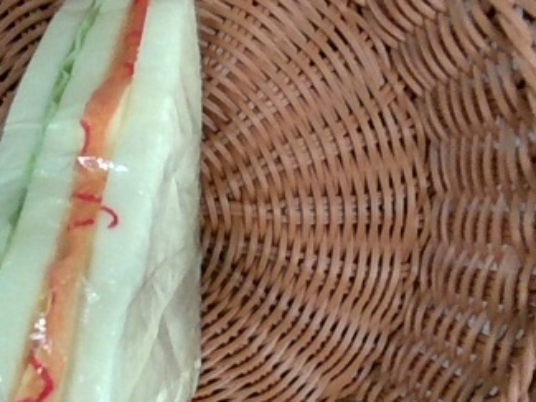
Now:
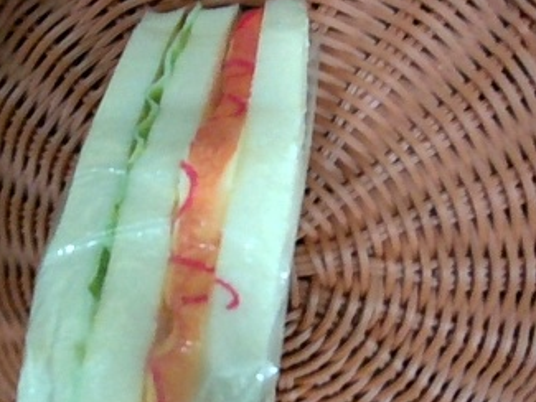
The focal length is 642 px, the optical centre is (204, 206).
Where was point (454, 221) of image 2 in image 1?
[296, 167]
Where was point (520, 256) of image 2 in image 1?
[352, 194]
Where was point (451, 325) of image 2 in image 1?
[301, 255]
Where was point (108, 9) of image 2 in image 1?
[0, 1]
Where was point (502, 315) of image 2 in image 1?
[342, 244]
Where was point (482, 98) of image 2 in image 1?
[312, 63]
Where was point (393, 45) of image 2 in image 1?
[237, 23]
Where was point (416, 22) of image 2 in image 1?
[254, 3]
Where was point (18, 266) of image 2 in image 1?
out of view
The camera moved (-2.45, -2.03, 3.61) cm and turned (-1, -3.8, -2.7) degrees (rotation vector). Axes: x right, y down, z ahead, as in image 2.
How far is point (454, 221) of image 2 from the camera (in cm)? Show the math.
Same point in image 1: (296, 167)
Lens distortion: small
With the camera's turn undone = (296, 167) rotated by (1, 3.8, 2.7) degrees = (342, 161)
Disparity in x = 342 - 454 = -112 px
Pixels from centre = 342 - 204 = 138 px
Depth = (focal length * move right - pixels from centre * move ahead) / disparity = (642 * (-2.45) - 138 * 3.61) / (-112) = (-1572.9 - 498.18) / (-112) = -2071.08 / (-112) = 18.5 cm
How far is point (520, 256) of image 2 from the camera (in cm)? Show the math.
Same point in image 1: (352, 194)
Lens distortion: small
With the camera's turn undone = (352, 194) rotated by (1, 3.8, 2.7) degrees = (398, 191)
Disparity in x = 398 - 520 = -122 px
Pixels from centre = 398 - 204 = 194 px
Depth = (focal length * move right - pixels from centre * move ahead) / disparity = (642 * (-2.45) - 194 * 3.61) / (-122) = (-1572.9 - 700.34) / (-122) = -2273.24 / (-122) = 18.6 cm
